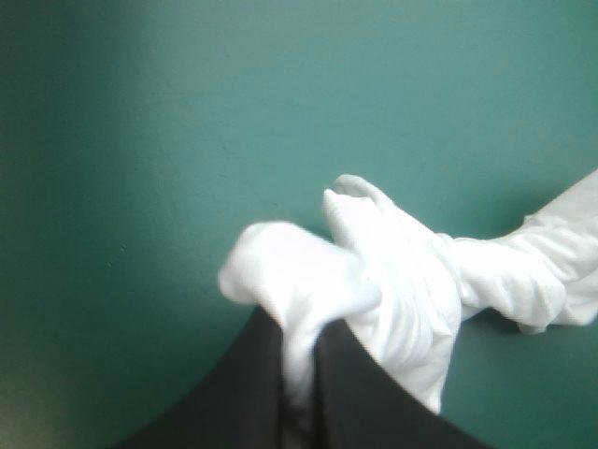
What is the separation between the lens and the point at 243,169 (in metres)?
0.366

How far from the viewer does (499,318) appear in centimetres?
36.6

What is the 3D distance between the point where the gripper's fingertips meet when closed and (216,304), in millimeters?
228

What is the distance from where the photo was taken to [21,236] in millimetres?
327

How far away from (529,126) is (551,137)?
23 mm

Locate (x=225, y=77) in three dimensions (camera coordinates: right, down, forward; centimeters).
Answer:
(-5.8, -10.3, 38.5)

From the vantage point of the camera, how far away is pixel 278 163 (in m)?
0.373

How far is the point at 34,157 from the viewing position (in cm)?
34.2

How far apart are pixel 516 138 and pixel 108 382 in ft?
1.254

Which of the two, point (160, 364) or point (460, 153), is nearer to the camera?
point (160, 364)

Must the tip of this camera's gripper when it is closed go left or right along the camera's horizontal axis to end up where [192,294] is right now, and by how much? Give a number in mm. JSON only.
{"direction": "left", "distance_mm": 76}

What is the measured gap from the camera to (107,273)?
1.080 ft

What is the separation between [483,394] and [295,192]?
0.683ft

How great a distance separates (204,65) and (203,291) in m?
0.185

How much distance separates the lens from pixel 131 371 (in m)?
0.316

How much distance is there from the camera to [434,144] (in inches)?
15.80

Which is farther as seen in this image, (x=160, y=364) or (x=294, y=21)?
(x=294, y=21)

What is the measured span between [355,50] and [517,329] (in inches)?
10.60

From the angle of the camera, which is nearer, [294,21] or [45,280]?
[45,280]

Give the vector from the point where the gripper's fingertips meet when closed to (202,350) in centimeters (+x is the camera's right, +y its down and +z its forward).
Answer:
(-6.7, 7.3, 20.7)

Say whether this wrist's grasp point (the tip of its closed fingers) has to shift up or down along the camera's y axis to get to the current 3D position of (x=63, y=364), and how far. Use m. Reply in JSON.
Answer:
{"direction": "down", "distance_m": 0.077}

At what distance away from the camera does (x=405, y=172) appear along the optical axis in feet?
1.278

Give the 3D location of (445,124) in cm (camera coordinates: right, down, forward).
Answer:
(13.2, -6.7, 40.8)

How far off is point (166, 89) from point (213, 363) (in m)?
0.215

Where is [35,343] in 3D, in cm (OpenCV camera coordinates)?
(-17.2, 9.5, 31.0)
